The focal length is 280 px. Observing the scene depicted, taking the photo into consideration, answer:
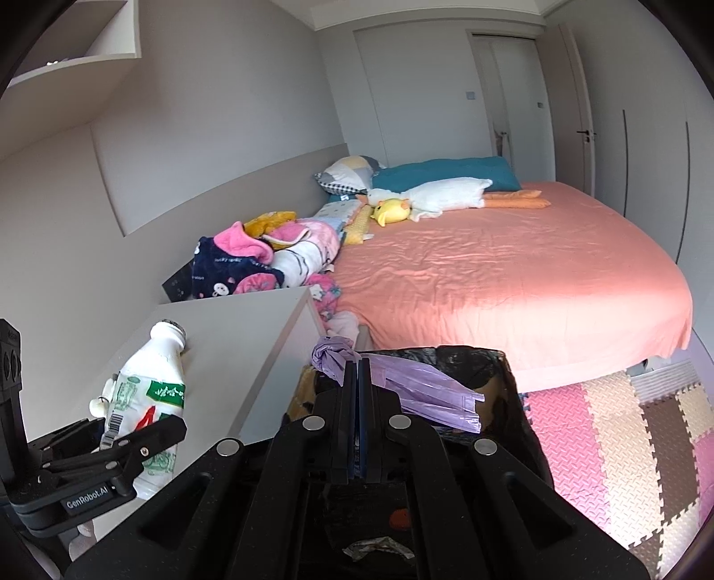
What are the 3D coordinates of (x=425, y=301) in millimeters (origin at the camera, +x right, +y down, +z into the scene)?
(213, 4, 854)

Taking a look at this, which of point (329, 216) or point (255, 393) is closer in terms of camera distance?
point (255, 393)

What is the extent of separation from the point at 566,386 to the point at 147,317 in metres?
1.50

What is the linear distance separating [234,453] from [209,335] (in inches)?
16.65

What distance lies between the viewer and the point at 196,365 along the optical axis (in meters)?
0.36

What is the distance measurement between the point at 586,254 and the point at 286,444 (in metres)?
1.21

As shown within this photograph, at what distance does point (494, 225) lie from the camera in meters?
1.17

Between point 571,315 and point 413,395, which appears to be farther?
point 571,315

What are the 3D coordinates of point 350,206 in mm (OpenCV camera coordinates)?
(-47, -569, 1594)

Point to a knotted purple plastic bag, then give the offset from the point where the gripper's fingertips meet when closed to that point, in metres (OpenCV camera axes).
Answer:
(402, 379), offset (0.026, 0.011, 0.029)

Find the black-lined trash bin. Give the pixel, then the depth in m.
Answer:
[513,402], 0.285 m

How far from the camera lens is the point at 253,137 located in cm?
107.8

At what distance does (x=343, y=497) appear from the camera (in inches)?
15.81

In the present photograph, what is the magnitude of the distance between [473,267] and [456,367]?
65.3 centimetres

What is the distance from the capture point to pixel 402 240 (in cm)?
125.0

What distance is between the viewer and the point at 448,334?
0.82m

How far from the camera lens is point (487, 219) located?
4.141 feet

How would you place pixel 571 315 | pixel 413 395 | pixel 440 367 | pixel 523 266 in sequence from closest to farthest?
pixel 413 395, pixel 440 367, pixel 571 315, pixel 523 266

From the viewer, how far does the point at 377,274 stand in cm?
103.1

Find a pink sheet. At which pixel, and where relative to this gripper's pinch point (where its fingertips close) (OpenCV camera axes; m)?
(513, 276), offset (0.534, -0.117, 0.701)
